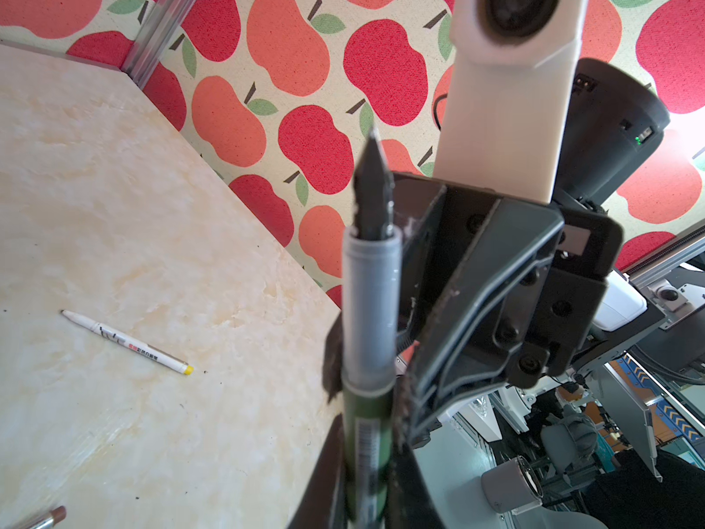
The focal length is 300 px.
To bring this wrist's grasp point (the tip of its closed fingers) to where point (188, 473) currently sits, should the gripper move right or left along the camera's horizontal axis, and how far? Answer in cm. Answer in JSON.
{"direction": "left", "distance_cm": 16.2}

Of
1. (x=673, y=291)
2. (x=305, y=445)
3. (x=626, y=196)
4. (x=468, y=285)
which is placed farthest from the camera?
(x=673, y=291)

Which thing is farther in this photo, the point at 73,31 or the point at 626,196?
the point at 626,196

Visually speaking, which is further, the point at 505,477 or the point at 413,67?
the point at 505,477

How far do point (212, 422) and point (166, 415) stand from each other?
0.163 feet

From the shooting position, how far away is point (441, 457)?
0.67 metres

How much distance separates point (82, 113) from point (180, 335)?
0.36 metres

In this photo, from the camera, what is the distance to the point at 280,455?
1.255 feet

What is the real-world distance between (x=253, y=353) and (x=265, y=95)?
1.639 feet

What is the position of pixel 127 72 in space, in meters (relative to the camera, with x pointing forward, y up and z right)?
(0.632, 0.376, -0.468)

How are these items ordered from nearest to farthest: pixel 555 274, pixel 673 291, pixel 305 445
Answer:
pixel 555 274
pixel 305 445
pixel 673 291

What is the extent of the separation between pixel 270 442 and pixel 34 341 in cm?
25.4

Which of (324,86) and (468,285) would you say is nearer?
(468,285)

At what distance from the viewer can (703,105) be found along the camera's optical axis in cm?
51.5

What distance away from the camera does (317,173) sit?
673 mm

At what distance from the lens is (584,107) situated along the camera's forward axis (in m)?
0.15

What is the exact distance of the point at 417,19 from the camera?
54.6 cm

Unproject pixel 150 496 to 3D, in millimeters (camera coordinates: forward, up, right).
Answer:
(270, -189, -175)

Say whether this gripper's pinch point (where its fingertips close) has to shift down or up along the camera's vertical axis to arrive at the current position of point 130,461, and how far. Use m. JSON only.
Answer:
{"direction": "down", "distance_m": 0.113}

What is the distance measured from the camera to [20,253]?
0.983ft

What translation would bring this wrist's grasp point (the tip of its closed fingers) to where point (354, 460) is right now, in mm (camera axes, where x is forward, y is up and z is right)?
(-26, 7, -3)

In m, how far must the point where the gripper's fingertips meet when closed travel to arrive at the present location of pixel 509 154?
0.10

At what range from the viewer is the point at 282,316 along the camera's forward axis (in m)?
0.54

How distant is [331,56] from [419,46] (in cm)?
17.6

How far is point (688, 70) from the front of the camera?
1.643ft

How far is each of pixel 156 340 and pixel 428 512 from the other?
379 millimetres

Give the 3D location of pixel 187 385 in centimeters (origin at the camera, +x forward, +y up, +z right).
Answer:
(34.7, -12.8, -18.6)
